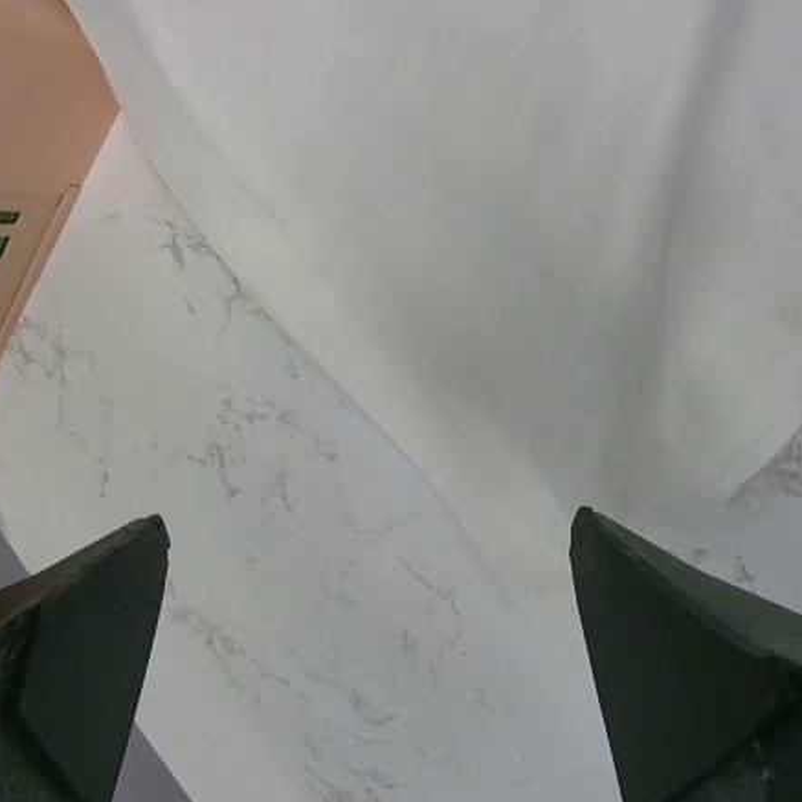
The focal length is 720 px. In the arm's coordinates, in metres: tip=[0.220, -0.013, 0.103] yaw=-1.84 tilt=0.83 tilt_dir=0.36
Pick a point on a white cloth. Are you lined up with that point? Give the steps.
White cloth: pixel (590, 241)
Spot straight below the gripper: (530, 439)
Offset right in the image ≈ 0.016 m
Offset up in the image ≈ 0.060 m
Image right, in the arm's axes = (cos(yaw), sin(yaw)) = (cos(-1.84), sin(-1.84)) = (-0.266, -0.964)
Image up, in the arm's axes = (-sin(yaw), cos(yaw)) = (0.964, -0.266)
Move = offset right × image right + offset up × image up = 0.016 × (-0.266, -0.964) + 0.060 × (0.964, -0.266) = (0.054, -0.031) m
New position = tip + move = (0.220, -0.013) + (0.054, -0.031) = (0.274, -0.044) m
Distance to move = √(0.054² + (-0.031)²) = 0.062 m
Lined up (within 0.02 m)? 0.062 ≥ 0.02, so no
